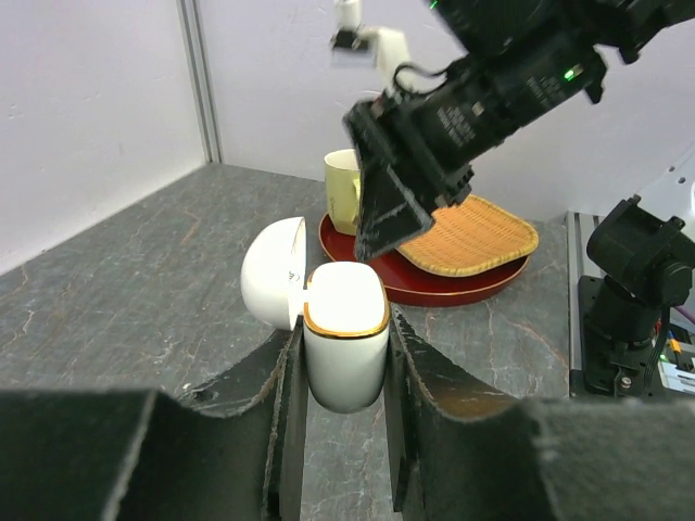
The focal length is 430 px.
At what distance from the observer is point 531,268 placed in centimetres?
59.1

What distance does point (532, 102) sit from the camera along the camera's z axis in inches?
10.52

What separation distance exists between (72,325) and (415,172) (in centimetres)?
43.2

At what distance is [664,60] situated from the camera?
58.9 centimetres

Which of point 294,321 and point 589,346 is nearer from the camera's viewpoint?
point 294,321

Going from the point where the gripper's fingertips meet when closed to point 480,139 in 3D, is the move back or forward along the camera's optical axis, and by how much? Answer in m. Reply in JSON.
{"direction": "forward", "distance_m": 0.141}

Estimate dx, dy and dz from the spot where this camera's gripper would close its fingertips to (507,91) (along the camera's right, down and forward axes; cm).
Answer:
(9.8, -12.6, 11.6)

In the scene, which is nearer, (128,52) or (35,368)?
(35,368)

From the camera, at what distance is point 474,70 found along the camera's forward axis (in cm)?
27.4

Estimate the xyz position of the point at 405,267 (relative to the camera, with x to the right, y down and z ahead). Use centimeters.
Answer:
(7.0, 0.7, 57.7)

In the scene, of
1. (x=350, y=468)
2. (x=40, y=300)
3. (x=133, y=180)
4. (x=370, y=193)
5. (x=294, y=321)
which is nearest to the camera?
(x=294, y=321)

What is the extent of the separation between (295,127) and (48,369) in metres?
0.586

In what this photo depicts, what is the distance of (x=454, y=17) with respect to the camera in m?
0.236

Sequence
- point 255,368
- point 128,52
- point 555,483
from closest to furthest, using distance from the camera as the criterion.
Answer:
point 555,483 < point 255,368 < point 128,52

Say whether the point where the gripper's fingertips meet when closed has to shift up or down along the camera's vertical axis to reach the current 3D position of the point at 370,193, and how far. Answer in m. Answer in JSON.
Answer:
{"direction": "up", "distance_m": 0.070}

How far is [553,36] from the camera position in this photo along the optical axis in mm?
249

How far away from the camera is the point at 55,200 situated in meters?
0.642

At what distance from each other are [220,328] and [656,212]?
0.457 m

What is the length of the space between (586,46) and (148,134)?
2.440 ft

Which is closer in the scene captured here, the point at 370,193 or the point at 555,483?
the point at 555,483

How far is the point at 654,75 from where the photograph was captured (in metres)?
0.600

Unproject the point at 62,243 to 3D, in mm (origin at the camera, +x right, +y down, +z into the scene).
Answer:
(-435, -27, 629)

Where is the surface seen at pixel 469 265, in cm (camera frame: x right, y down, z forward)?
(14.8, 0.4, 54.5)

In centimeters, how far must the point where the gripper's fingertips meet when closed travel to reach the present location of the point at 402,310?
37.1

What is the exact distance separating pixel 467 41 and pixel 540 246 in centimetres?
45.8

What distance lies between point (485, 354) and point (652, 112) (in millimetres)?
470

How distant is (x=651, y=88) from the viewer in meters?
0.609
